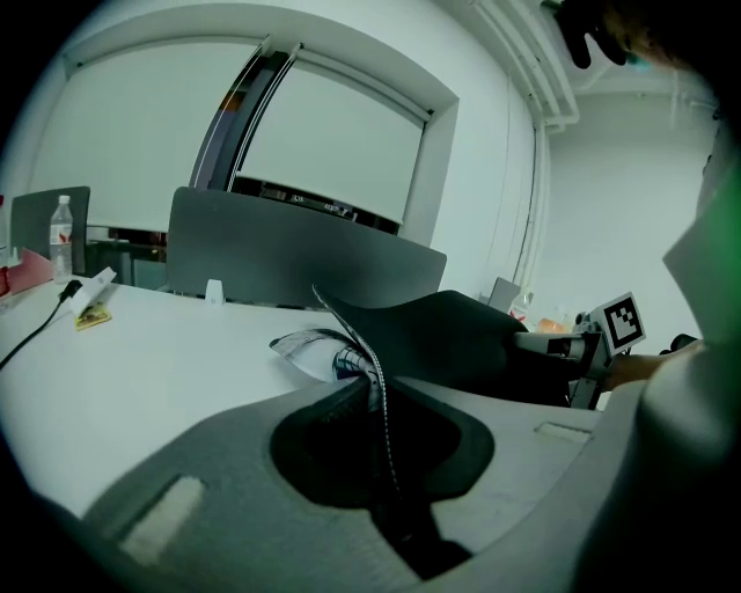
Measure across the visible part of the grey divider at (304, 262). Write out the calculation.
True size ~ 22.9 cm
Edge pixels: (298, 306), (312, 210)
Size in the image = sqrt((312 - 298)**2 + (306 - 210)**2) = 97 px
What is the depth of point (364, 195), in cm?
65.5
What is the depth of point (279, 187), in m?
0.532
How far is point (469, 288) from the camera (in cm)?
86.9
